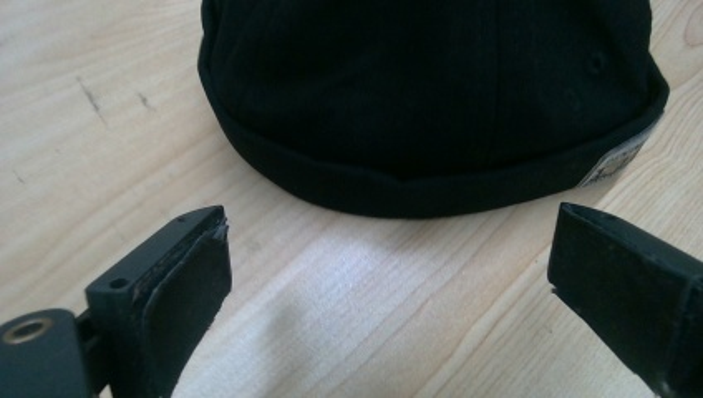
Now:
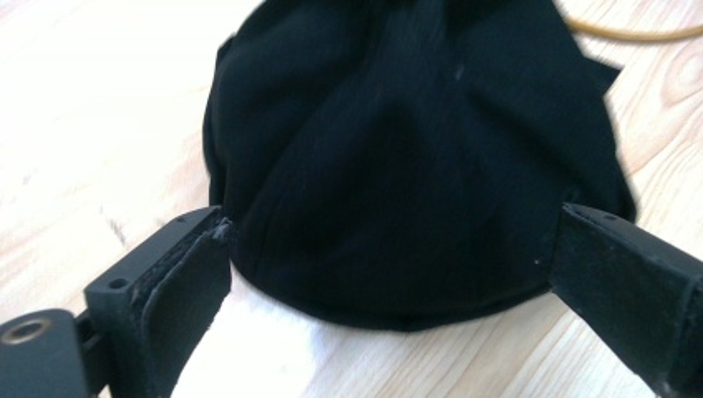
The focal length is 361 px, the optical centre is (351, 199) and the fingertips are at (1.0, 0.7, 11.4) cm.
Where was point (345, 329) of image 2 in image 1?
[333, 212]
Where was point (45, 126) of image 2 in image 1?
out of view
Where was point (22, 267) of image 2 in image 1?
out of view
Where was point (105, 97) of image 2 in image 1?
out of view
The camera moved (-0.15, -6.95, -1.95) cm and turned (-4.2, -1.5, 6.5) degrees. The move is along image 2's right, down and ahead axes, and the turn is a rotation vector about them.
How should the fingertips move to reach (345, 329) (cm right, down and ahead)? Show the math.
Same point in image 1: (333, 212)
Lens distortion: small
Corrected for the turn = (333, 212) rotated by (4.2, 1.5, -6.5) degrees = (343, 187)
Disparity in y = 187 - 329 = -142 px
Pixels from centre = 187 - 199 = -12 px
Depth = (focal length · move down - pixels from centre · move ahead) / disparity = (361 · (-6.95) - (-12) · (-1.95)) / (-142) = (-2508.95 - 23.4) / (-142) = -2532.35 / (-142) = 17.8 cm
Right of the camera = (x - centre x) · depth / focal length = (345 - 351) · 17.8 / 361 = -0.3 cm
Down from the camera = (y - centre y) · depth / focal length = (329 - 199) · 17.8 / 361 = 6.4 cm
From the fingertips = (right, down, depth) - fingertips = (-0.3, 6.4, 17.8) - (1.0, 0.7, 11.4) = (-1.3, 5.7, 6.4) cm
Is that point where the fingertips would close? no
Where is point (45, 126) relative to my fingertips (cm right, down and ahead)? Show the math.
Same point in image 1: out of view, so can't triangulate
Estimated depth ≈ 24.3 cm
Right of the camera ≈ -20.8 cm
Down from the camera ≈ -4.9 cm
From the fingertips = (right, down, depth) - fingertips = (-20.8, -4.9, 24.3) - (1.0, 0.7, 11.4) = (-21.8, -5.6, 12.9) cm
Is that point where the fingertips would close? no
